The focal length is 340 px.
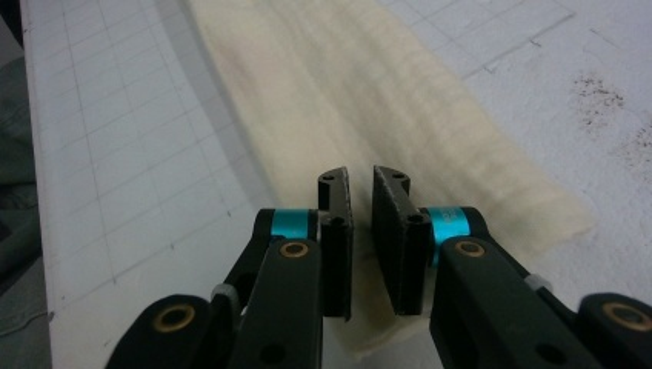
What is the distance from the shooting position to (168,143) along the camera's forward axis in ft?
0.48

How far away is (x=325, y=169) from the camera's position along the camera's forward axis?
0.412 ft

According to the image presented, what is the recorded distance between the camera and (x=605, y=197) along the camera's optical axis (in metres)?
0.10

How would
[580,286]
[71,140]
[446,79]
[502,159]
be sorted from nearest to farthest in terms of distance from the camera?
[580,286] → [502,159] → [446,79] → [71,140]

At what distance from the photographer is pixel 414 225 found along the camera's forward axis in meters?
0.07

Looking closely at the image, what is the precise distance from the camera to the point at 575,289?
0.306 feet

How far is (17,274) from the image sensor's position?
0.780ft

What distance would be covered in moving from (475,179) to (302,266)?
0.08 metres

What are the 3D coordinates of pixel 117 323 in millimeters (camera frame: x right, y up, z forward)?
(-70, -47, 112)

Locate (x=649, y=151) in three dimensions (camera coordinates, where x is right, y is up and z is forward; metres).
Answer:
(0.105, 0.011, 0.108)

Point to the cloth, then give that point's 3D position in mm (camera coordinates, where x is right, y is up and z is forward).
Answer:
(362,85), at (16, 42, 143)

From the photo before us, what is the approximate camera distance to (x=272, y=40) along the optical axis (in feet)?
0.55

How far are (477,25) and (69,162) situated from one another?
0.19 meters

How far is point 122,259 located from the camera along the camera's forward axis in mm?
124

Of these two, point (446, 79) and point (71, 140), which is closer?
point (446, 79)

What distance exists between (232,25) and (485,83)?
130 millimetres

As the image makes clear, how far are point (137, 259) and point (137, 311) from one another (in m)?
0.02

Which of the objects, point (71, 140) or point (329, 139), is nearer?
point (329, 139)
